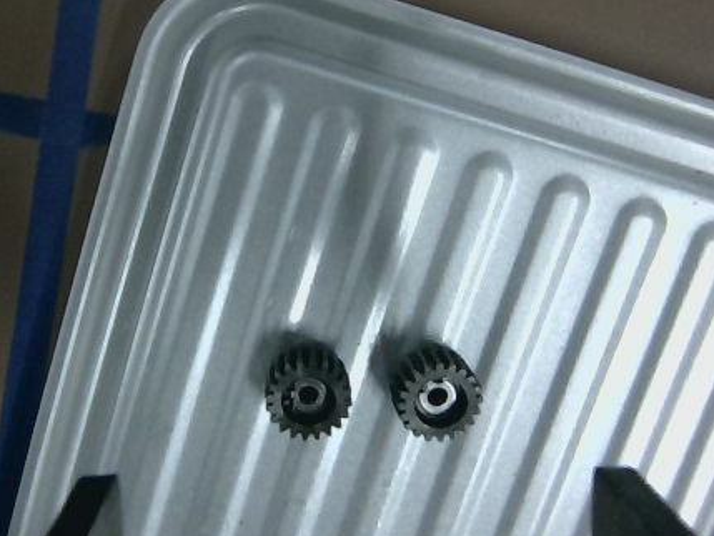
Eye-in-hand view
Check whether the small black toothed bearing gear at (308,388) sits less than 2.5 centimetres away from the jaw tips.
no
